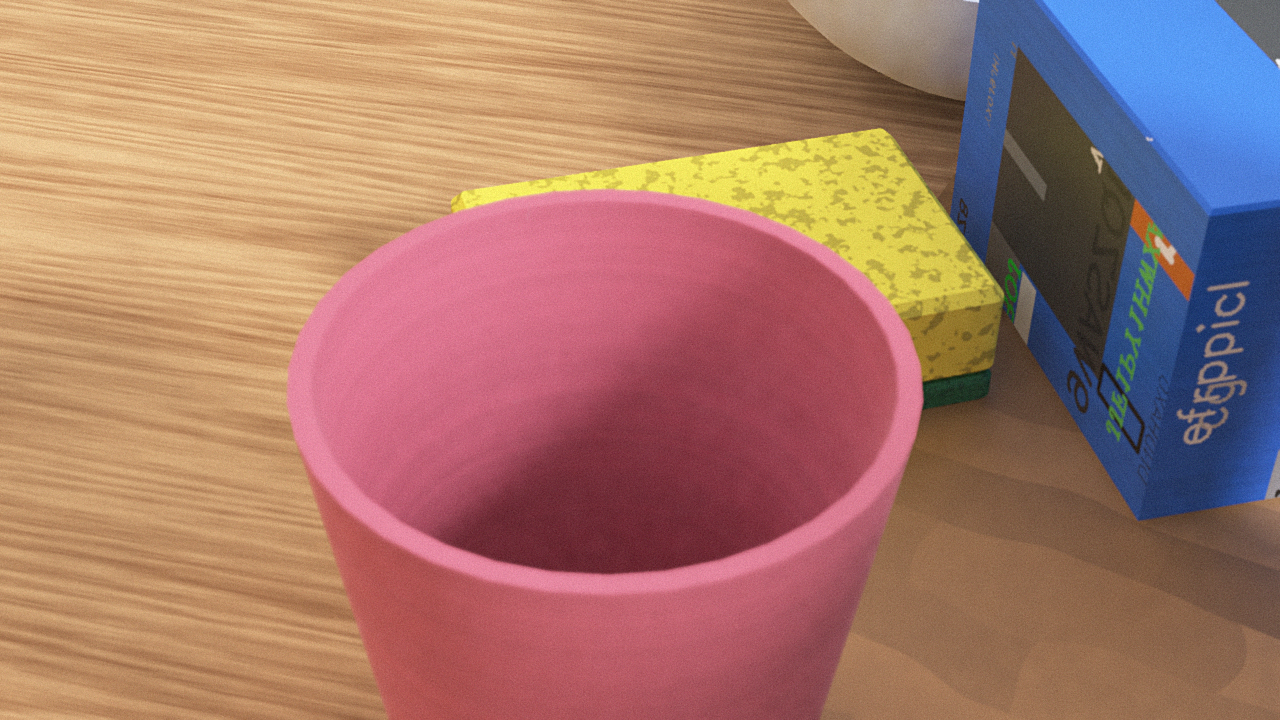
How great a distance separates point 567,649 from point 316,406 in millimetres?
46

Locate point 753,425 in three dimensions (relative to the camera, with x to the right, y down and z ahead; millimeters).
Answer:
(16, 9, 288)

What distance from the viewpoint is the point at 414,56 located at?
468 mm

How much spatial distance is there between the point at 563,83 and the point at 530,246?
185mm

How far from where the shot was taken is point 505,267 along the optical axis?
0.919 ft

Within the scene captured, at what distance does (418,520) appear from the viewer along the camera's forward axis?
0.286 meters

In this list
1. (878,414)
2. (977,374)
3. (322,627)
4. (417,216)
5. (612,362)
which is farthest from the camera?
(417,216)

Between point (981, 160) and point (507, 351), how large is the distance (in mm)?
142

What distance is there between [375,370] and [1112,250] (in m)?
0.138

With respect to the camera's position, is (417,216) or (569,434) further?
(417,216)

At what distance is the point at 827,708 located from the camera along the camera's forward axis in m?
0.313

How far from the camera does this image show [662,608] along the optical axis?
22.2 centimetres

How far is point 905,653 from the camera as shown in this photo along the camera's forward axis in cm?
32.2

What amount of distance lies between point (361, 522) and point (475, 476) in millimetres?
66

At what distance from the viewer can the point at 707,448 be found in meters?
0.295

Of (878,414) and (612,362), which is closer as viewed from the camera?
(878,414)

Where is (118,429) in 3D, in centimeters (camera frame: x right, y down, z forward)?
(-9.5, 1.3, 36.3)

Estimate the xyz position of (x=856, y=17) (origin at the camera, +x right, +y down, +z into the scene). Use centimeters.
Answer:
(4.5, -7.2, 41.8)

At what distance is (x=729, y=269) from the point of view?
27.9 cm

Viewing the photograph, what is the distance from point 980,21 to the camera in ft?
1.257

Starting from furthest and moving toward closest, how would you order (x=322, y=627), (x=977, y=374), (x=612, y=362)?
1. (x=977, y=374)
2. (x=322, y=627)
3. (x=612, y=362)

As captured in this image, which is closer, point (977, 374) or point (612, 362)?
point (612, 362)
